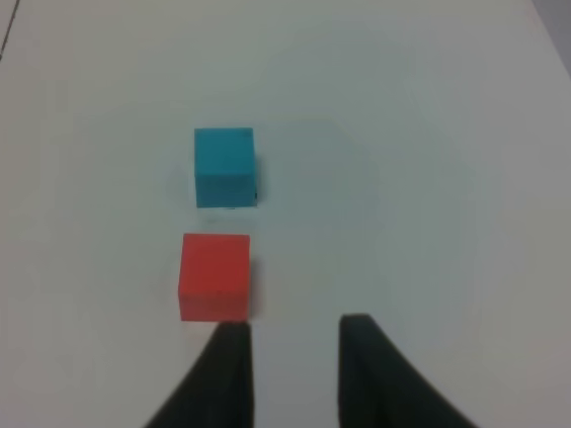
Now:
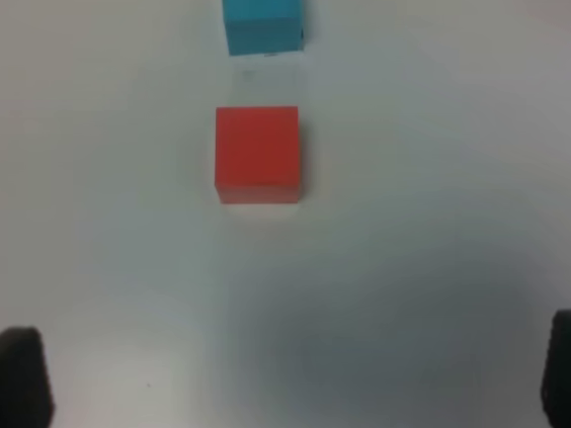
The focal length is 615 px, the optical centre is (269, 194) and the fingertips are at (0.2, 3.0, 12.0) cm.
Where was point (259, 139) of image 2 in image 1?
[217, 257]
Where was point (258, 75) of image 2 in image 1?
[219, 221]
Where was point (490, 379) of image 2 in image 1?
out of view
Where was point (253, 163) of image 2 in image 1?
[211, 275]
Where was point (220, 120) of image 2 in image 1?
[186, 243]
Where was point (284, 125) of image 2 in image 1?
[238, 248]
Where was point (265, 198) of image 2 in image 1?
[219, 314]
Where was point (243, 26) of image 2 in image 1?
[210, 181]
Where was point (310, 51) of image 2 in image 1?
[262, 207]
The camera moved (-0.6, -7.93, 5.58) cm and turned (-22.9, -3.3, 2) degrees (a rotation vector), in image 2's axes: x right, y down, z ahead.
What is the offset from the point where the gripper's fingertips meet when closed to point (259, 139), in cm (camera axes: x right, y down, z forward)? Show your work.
In image 1: (217, 257)
Lens distortion: small
Corrected for the turn = (217, 257) rotated by (22.9, 3.3, -2) degrees = (250, 7)
Shift in y = 7 - 139 = -132 px
Pixels from centre = 7 - 194 = -187 px
Depth = (focal length × move down - pixels from centre × move ahead) / shift = (615 × (-7.93) - (-187) × 5.58) / (-132) = (-4876.95 - (-1043.46)) / (-132) = -3833.49 / (-132) = 29.0 cm
Right of the camera = (x - centre x) × depth / focal length = (259 - 269) × 29.0 / 615 = -0.5 cm
Down from the camera = (y - centre y) × depth / focal length = (139 - 194) × 29.0 / 615 = -2.6 cm
From the fingertips = (right, down, depth) - fingertips = (-0.5, -2.6, 29.0) - (0.2, 3.0, 12.0) = (-0.7, -5.6, 17.0) cm
Between the fingers? no
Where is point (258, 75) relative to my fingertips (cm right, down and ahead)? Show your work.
In image 1: (219, 221)
Lens distortion: small
Corrected for the turn = (219, 221) rotated by (22.9, 3.3, -2) degrees = (249, -33)
Shift in y = -33 - 75 = -108 px
Pixels from centre = -33 - 194 = -227 px
Depth = (focal length × move down - pixels from centre × move ahead) / shift = (615 × (-7.93) - (-227) × 5.58) / (-108) = (-4876.95 - (-1266.66)) / (-108) = -3610.29 / (-108) = 33.4 cm
Right of the camera = (x - centre x) × depth / focal length = (258 - 269) × 33.4 / 615 = -0.6 cm
Down from the camera = (y - centre y) × depth / focal length = (75 - 194) × 33.4 / 615 = -6.5 cm
From the fingertips = (right, down, depth) - fingertips = (-0.6, -6.5, 33.4) - (0.2, 3.0, 12.0) = (-0.8, -9.5, 21.4) cm
Between the fingers? no
